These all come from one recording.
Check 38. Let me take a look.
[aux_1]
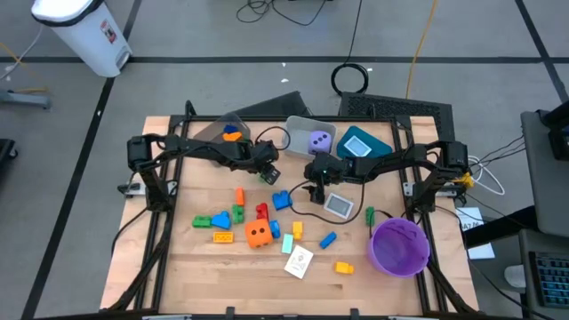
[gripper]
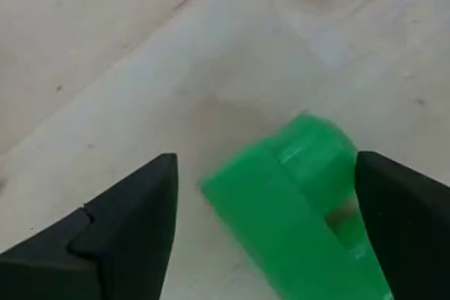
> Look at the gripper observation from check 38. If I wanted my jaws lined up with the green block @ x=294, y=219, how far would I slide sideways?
right: 0.008 m
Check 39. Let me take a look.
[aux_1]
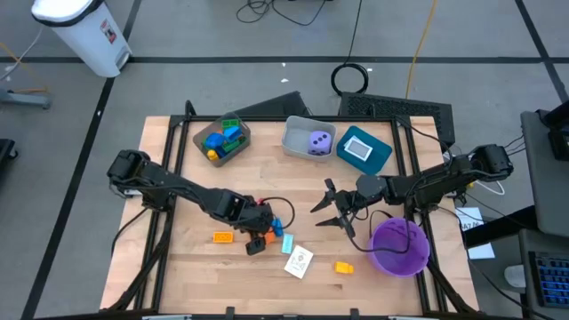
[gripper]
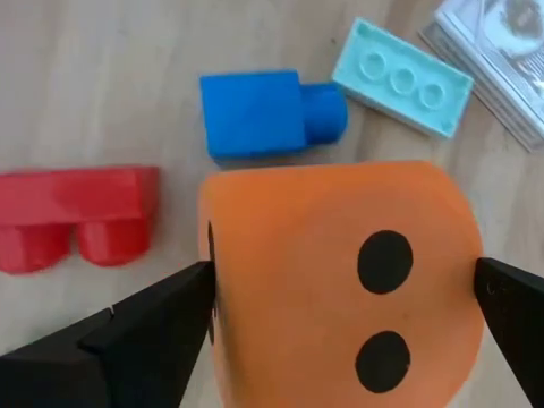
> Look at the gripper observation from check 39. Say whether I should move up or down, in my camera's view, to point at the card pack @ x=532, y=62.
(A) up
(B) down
(A) up
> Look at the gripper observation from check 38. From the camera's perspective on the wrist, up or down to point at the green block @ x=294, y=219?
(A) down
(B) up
(A) down
